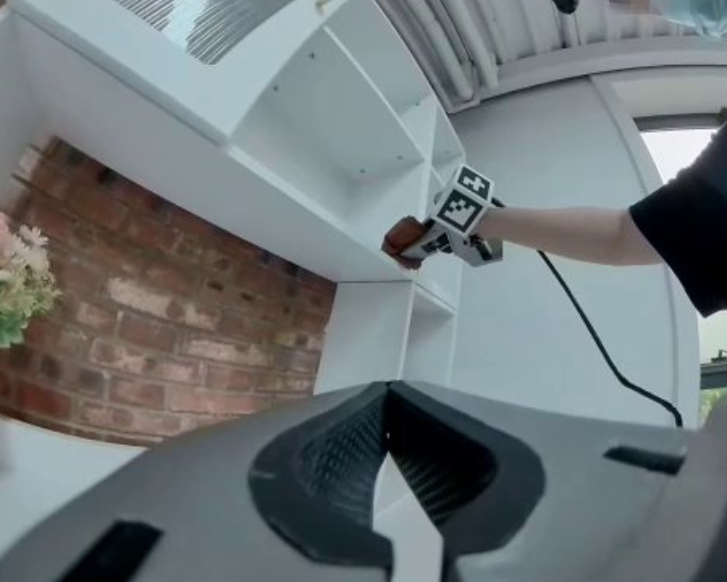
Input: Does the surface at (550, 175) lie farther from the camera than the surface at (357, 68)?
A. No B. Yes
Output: B
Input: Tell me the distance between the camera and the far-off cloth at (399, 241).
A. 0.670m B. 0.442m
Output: B
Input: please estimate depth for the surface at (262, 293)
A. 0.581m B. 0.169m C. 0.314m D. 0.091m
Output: A
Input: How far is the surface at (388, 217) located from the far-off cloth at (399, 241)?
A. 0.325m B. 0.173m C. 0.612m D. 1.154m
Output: B
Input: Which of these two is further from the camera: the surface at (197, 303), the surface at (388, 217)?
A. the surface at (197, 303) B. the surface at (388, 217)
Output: B
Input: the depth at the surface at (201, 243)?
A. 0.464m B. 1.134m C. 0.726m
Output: A
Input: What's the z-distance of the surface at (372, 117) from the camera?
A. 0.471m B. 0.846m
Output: A
